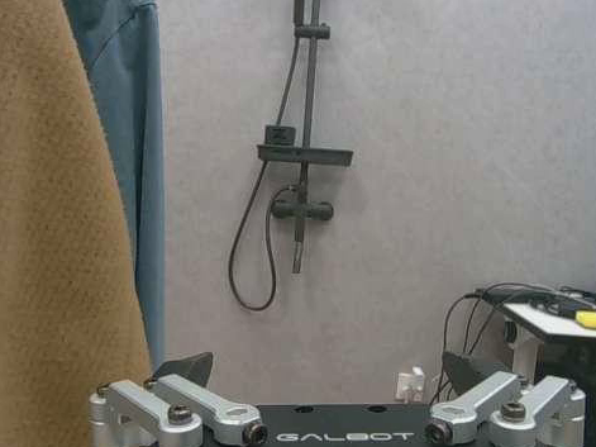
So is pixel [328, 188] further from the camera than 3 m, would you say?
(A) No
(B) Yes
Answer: A
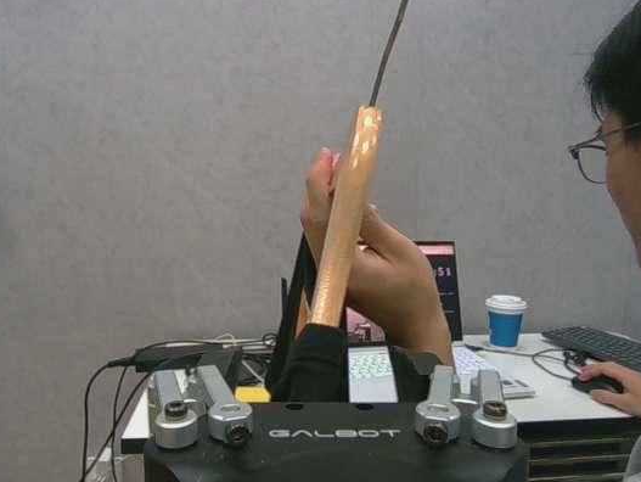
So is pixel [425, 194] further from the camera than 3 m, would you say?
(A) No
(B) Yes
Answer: A
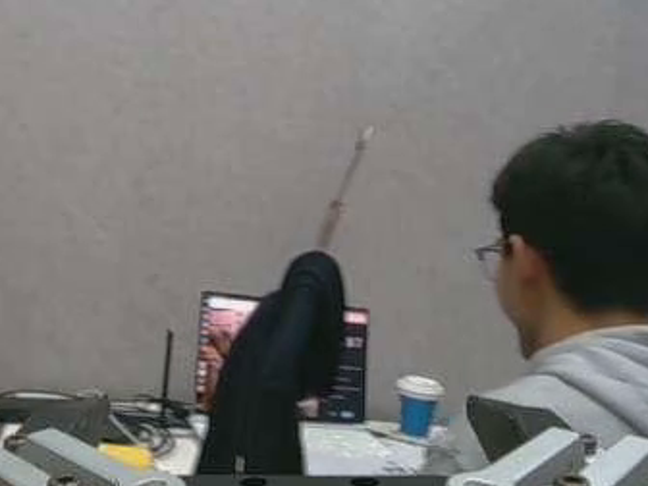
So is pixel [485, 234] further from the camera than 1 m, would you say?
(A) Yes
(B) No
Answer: A
